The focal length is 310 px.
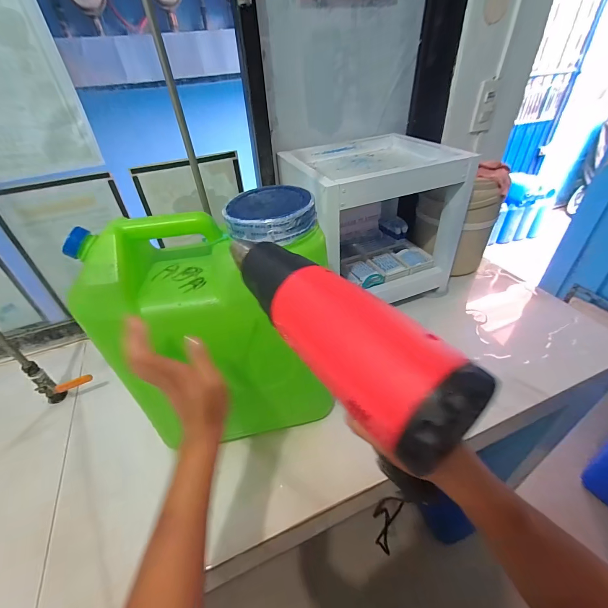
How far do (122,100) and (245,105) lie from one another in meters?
0.250

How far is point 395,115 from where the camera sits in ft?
2.831

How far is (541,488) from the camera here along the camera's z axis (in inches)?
55.79

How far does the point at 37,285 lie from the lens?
0.744m

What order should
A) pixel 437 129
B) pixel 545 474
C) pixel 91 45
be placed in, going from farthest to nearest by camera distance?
pixel 91 45 > pixel 545 474 > pixel 437 129

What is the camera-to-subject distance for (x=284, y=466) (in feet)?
1.810

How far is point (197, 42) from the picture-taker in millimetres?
1633

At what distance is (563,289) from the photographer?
1.766 m

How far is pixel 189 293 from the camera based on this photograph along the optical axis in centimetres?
39.0

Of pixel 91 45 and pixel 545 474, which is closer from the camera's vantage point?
pixel 545 474

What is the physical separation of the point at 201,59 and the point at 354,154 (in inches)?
56.25

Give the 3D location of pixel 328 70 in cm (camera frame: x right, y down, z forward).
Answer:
(5.8, -55.3, 73.8)

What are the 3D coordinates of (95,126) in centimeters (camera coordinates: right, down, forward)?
(-40.8, -34.8, 61.2)

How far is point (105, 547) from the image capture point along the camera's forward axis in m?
0.480

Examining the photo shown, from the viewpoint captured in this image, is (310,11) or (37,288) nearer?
(310,11)

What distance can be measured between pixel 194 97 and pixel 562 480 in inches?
77.40

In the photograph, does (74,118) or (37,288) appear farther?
(37,288)

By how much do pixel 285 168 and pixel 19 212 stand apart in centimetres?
57.1

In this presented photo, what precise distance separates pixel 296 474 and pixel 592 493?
1.555 metres

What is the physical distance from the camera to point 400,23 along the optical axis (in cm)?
74.6

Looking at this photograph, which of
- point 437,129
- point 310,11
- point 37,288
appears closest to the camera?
point 310,11

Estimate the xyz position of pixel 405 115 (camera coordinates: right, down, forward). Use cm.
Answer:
(28.3, -52.6, 86.8)

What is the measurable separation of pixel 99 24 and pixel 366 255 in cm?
195.5
